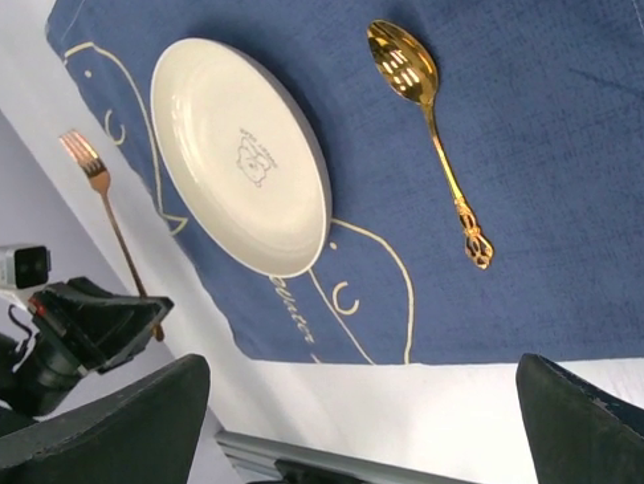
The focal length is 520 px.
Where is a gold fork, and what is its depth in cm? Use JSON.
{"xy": [81, 151], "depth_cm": 61.8}
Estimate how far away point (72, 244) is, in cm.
82.8
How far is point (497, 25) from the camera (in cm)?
25.2
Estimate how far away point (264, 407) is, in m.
0.731
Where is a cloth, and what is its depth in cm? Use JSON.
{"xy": [589, 143], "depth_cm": 25.8}
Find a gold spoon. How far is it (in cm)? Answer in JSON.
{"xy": [406, 64], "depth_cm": 28.2}
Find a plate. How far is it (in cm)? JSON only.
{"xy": [240, 151], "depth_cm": 43.1}
